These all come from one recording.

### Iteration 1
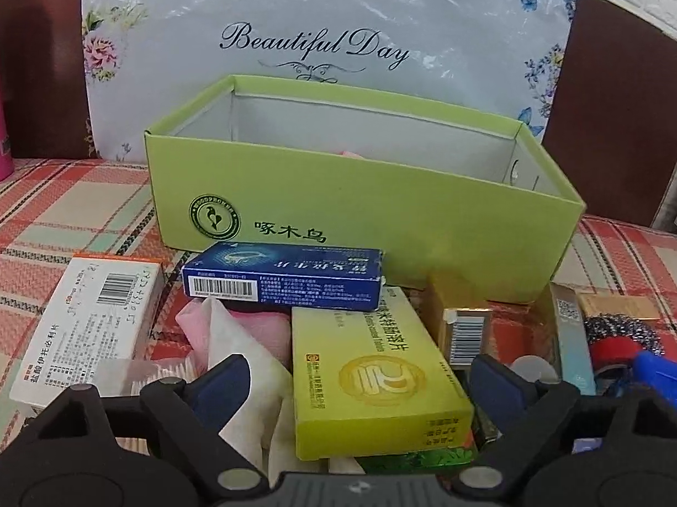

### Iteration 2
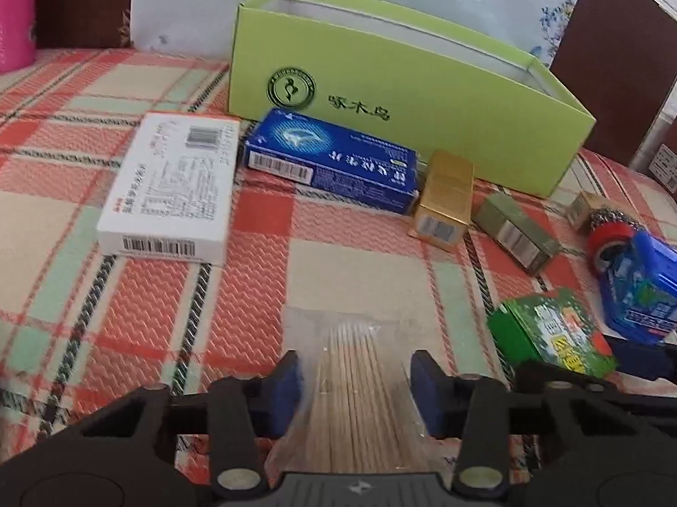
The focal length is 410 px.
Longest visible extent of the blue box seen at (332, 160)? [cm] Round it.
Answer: 11
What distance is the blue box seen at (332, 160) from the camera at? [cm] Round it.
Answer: 25
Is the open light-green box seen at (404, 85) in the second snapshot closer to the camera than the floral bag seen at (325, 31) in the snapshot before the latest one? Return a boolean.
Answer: true
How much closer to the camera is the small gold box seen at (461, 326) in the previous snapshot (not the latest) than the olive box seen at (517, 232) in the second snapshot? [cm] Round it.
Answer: 7
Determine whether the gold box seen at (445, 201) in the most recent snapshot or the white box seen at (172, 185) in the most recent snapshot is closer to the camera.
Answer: white box
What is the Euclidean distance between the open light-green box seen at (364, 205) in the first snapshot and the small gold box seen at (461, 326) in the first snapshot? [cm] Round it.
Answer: 10
